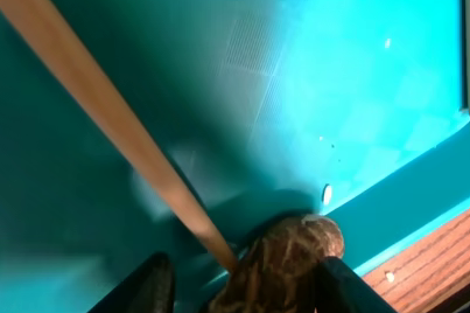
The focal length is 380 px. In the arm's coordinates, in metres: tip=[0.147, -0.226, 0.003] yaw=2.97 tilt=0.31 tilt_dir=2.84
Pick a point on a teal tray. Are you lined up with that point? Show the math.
Teal tray: pixel (272, 35)
Spot straight below the gripper: (242, 271)
Error right in the image ≈ 0.010 m
Error up in the image ≈ 0.056 m
Image right, in the arm's axes = (cos(yaw), sin(yaw)) = (cos(2.97), sin(2.97)) = (-0.985, 0.171)
Image up, in the arm's axes = (-sin(yaw), cos(yaw)) = (-0.171, -0.985)
Move = error right × image right + error up × image up = 0.010 × (-0.985, 0.171) + 0.056 × (-0.171, -0.985) = (-0.019, -0.053) m
Target = tip + move = (0.147, -0.226) + (-0.019, -0.053) = (0.128, -0.279) m
Length of the move = √((-0.019)² + (-0.053)²) = 0.056 m
Lined up (within 0.02 m)? 0.056 ≥ 0.02, so no
